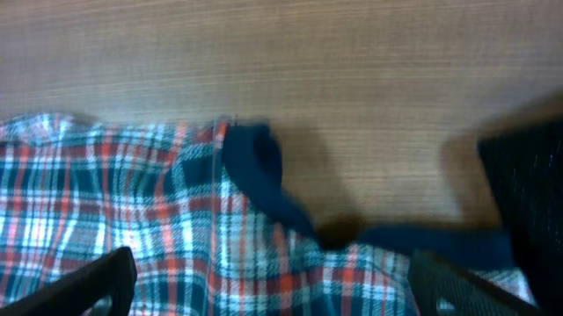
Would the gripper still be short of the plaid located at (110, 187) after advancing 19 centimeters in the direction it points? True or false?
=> False
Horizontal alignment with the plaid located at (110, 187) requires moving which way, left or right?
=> It's left for the plaid located at (110, 187).
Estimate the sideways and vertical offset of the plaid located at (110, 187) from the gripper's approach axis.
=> It's 11.1 centimeters left and 2.4 centimeters down.
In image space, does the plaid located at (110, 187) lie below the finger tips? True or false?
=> False.
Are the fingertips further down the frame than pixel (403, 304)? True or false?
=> False.
